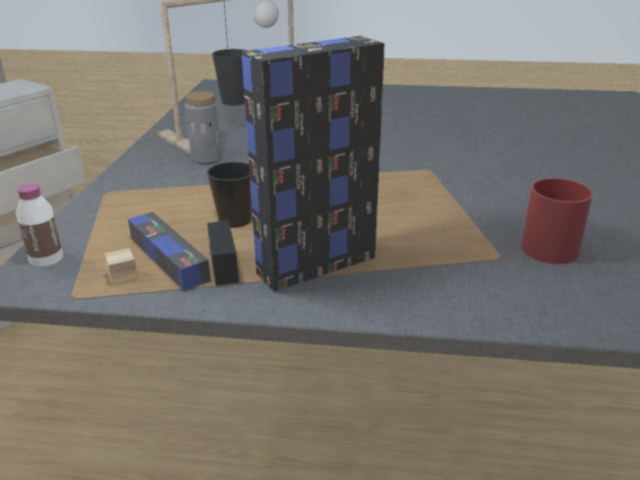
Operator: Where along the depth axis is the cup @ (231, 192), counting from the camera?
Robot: approximately 101.3cm
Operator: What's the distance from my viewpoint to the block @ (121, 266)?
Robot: approximately 89.4cm
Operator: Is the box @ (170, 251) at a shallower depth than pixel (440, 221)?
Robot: yes
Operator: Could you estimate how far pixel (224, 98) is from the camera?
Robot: approximately 138.7cm
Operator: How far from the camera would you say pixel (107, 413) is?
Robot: approximately 168.0cm
